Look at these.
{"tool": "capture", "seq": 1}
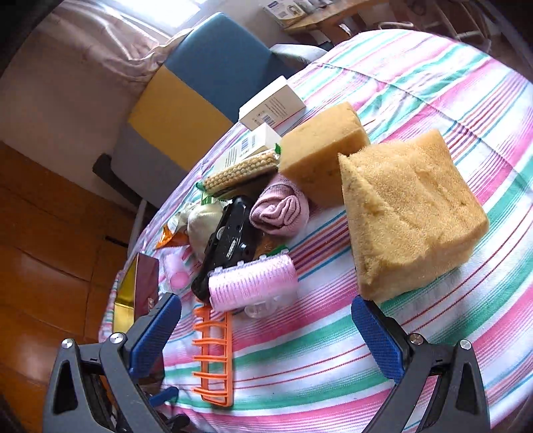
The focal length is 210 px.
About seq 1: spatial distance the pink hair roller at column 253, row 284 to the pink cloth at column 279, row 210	2.4 inches
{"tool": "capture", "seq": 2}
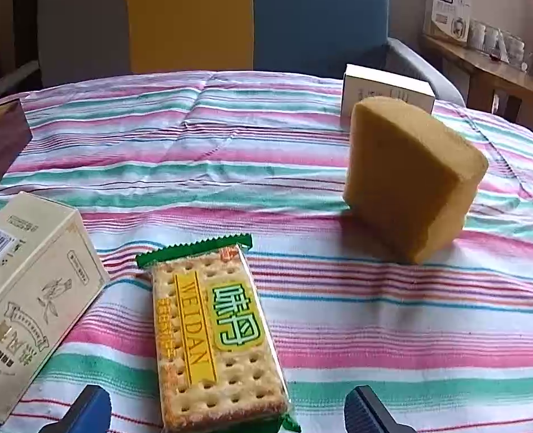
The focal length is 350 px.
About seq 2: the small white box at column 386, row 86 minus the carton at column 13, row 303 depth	8.6 inches
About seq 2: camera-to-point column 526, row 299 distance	7.2 inches
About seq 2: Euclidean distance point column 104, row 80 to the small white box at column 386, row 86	16.4 inches
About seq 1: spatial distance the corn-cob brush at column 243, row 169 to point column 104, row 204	71.0 inches
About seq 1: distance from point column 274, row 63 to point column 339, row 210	34.7 inches
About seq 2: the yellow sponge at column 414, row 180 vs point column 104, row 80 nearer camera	The yellow sponge at column 414, row 180
